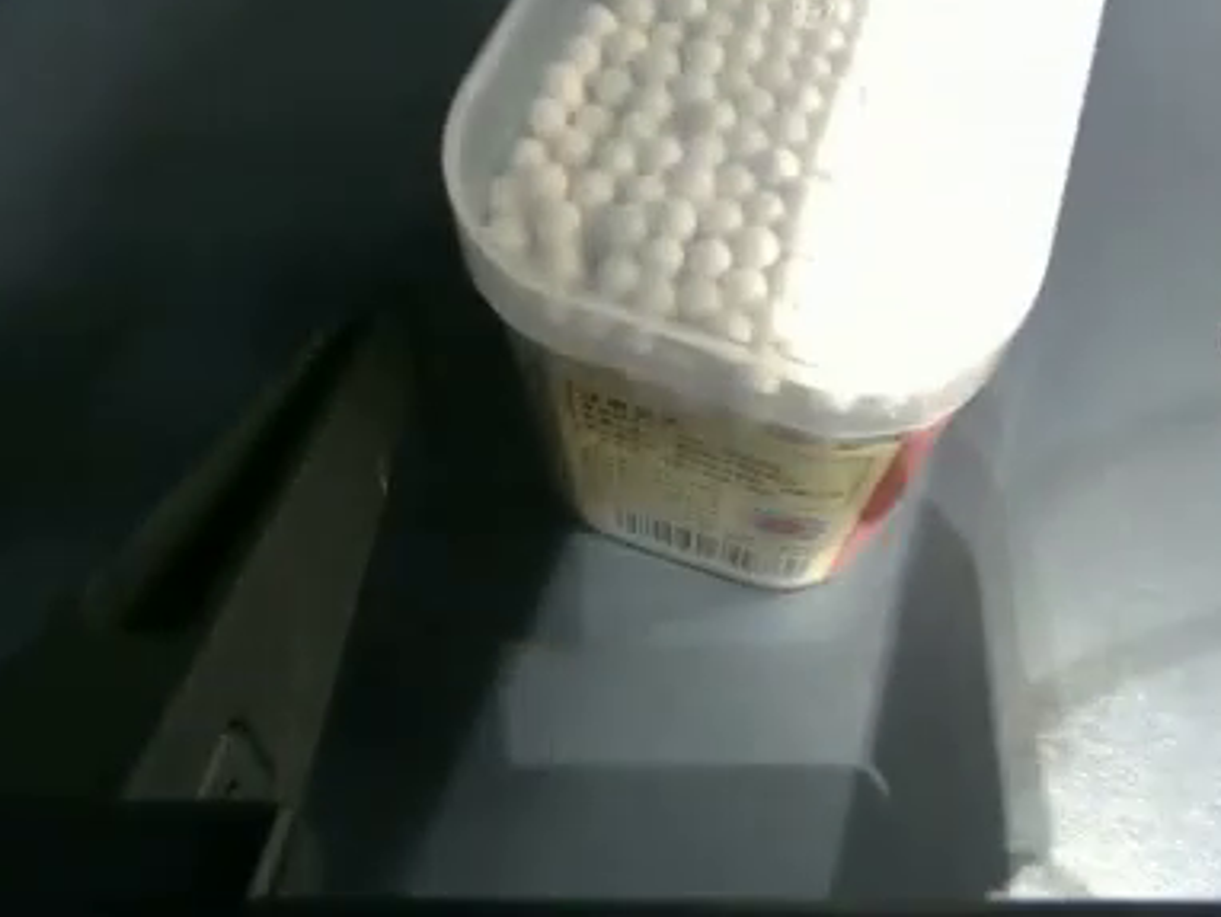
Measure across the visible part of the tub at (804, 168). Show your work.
True size ≈ 6.5 cm
Edges: (463, 83), (1055, 231)
Size in the image = √((1055 - 463)² + (231 - 83)²) = 610 px
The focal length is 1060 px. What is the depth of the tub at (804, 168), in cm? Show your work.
Distance from the camera = focal length · true size / size in the image = 1060 · 6.5 / 610 = 11.3 cm
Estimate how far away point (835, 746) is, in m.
0.17
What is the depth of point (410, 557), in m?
0.17
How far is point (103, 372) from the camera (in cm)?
18.5
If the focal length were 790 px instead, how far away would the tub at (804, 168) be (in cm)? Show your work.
Distance from the camera = focal length · true size / size in the image = 790 · 6.5 / 610 = 8.4 cm
